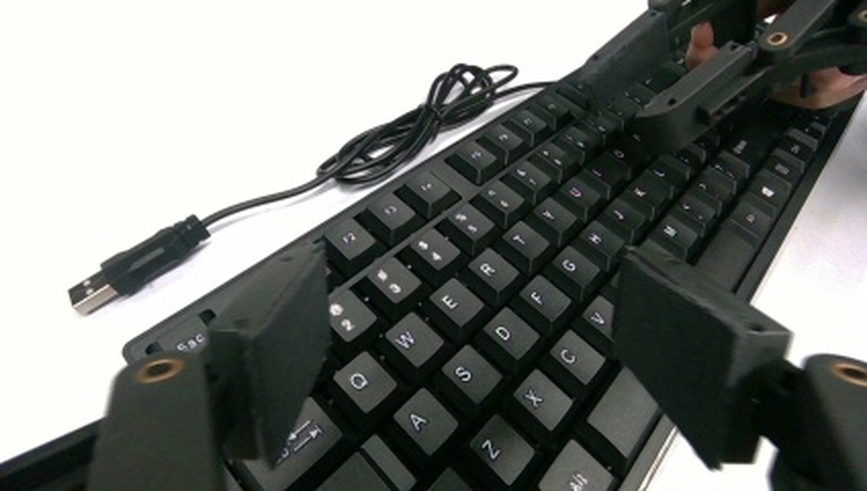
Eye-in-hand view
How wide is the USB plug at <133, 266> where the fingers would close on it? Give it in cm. I'd put it at 1.2 cm.
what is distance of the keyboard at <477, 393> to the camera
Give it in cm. The camera is 12.6 cm from the keyboard at <477, 393>.
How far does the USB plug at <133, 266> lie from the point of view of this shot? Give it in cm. It's about 14.8 cm away.
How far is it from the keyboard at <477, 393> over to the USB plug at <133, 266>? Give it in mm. Close to 121 mm.
